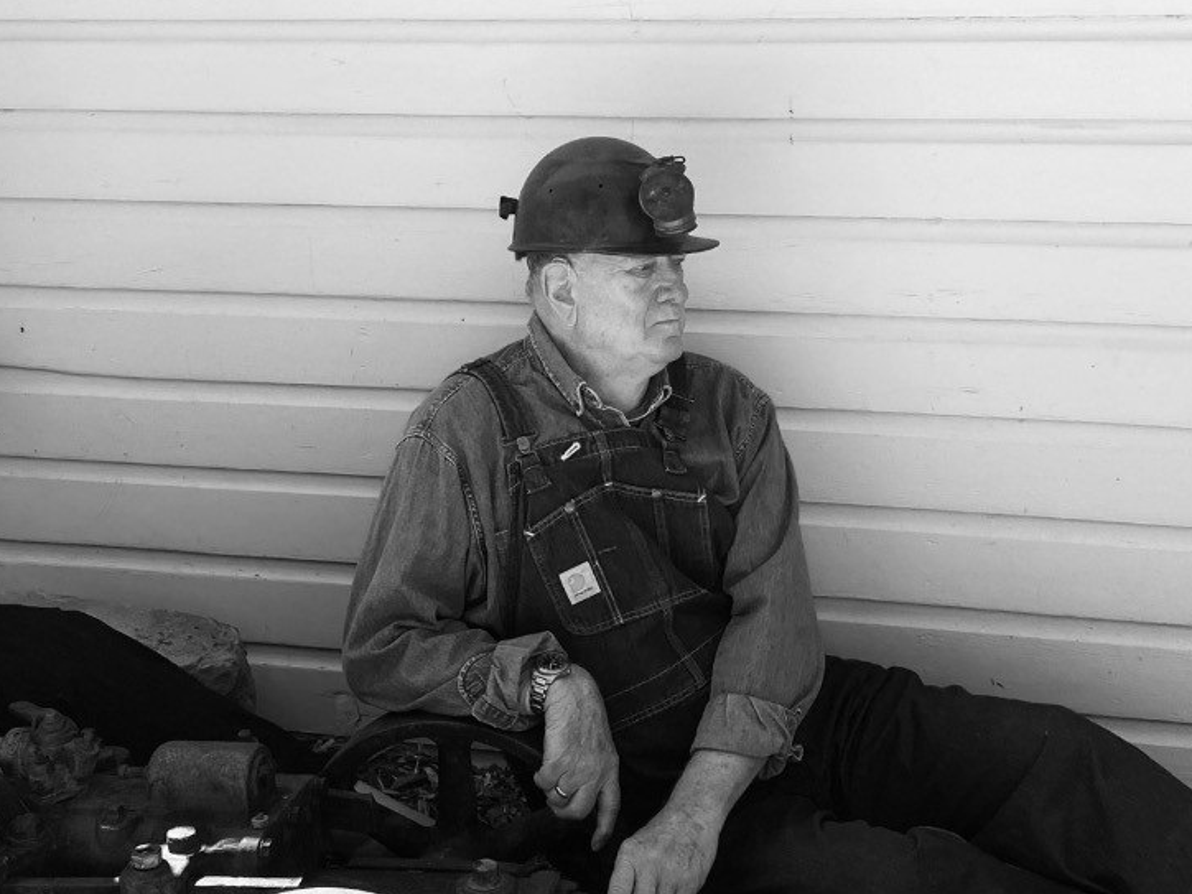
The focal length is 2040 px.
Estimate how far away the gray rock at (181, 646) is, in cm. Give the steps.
Edges: (91, 606), (253, 707)
True size ≈ 42.1 cm
Size in pixels = √((253 - 91)² + (707 - 606)²) = 191 px
Distance = focal length · true size / size in pixels = 2040 · 42.1 / 191 = 449.7 cm
